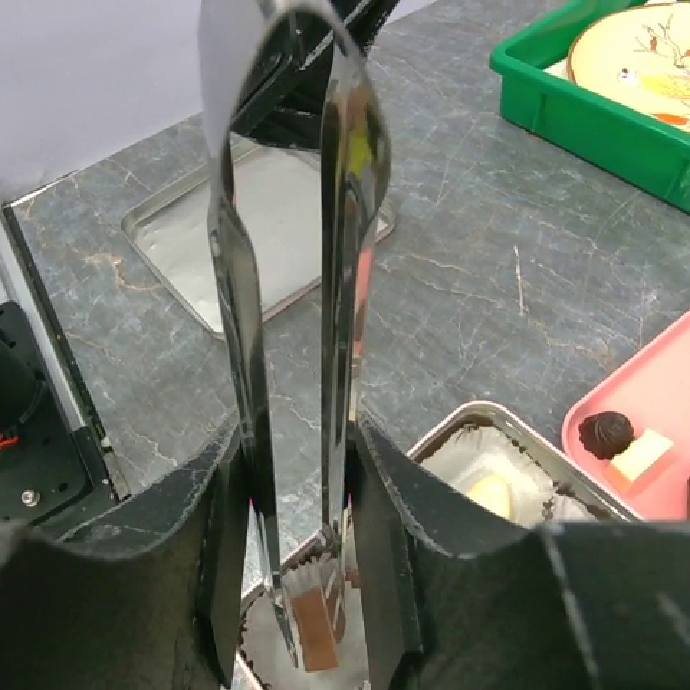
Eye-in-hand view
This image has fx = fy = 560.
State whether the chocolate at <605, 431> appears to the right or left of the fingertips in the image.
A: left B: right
B

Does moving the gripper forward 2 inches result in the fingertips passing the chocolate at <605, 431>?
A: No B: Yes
A

